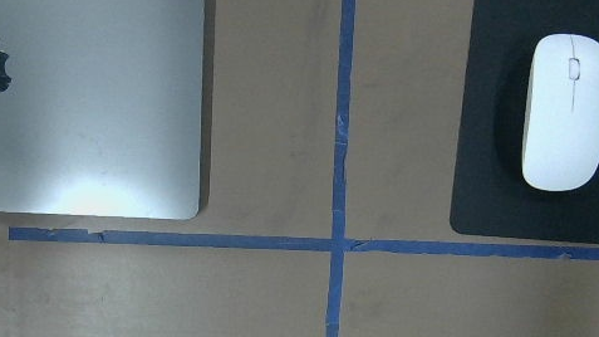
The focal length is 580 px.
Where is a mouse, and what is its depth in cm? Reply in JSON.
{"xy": [566, 111], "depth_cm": 41.2}
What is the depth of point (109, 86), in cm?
42.2
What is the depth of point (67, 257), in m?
0.446
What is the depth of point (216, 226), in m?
0.445
